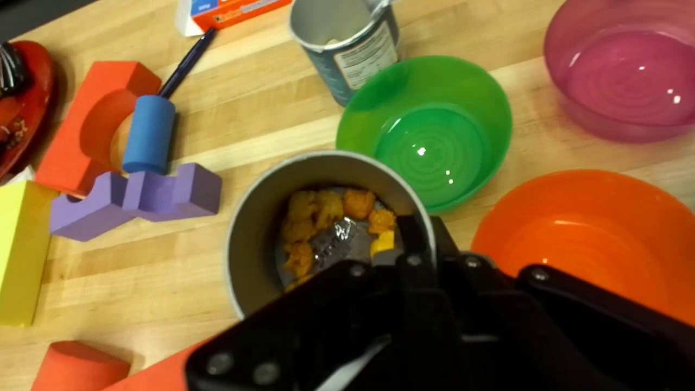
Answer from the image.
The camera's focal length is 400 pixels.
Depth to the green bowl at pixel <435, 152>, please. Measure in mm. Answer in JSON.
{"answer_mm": 312}

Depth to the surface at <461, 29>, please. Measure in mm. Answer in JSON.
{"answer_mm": 349}

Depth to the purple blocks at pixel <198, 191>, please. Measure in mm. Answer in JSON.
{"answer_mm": 349}

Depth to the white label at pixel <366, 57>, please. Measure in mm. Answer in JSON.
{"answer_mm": 289}

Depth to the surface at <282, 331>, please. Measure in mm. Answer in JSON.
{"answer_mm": 92}

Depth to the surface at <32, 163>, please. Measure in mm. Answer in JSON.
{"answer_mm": 494}

